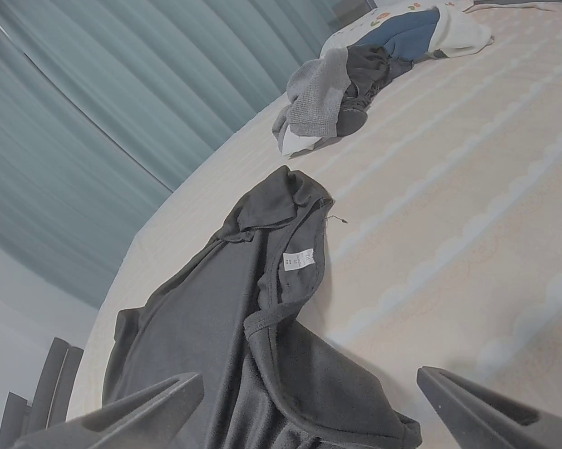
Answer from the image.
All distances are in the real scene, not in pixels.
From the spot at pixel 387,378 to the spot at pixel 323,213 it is 18.5 cm.
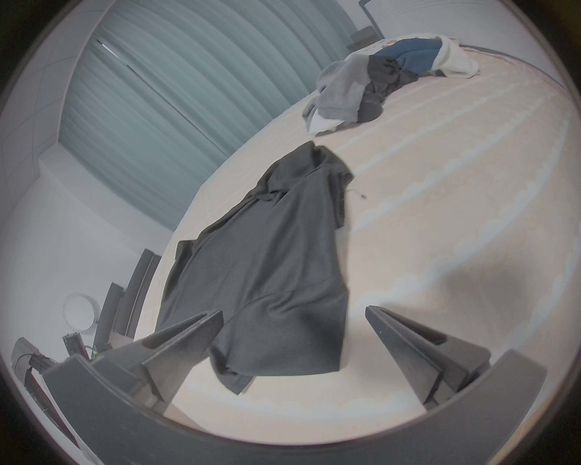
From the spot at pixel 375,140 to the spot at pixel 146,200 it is 261.8 cm.
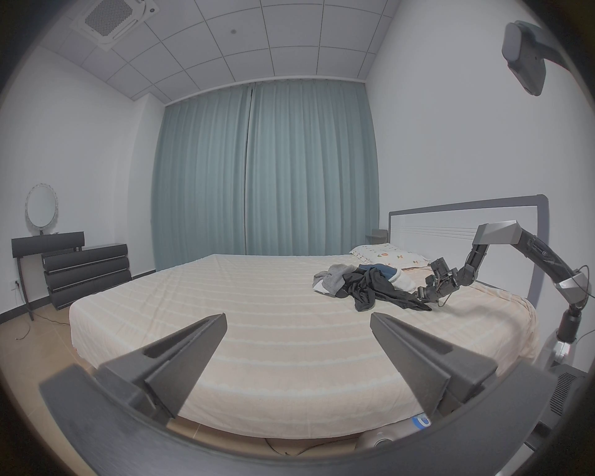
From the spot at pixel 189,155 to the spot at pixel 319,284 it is 245.6 cm.
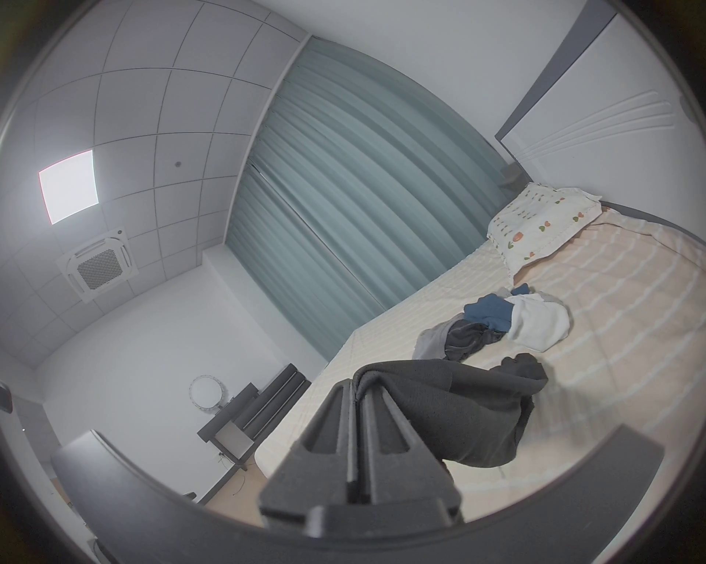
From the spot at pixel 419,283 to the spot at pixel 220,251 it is 319.1 cm.
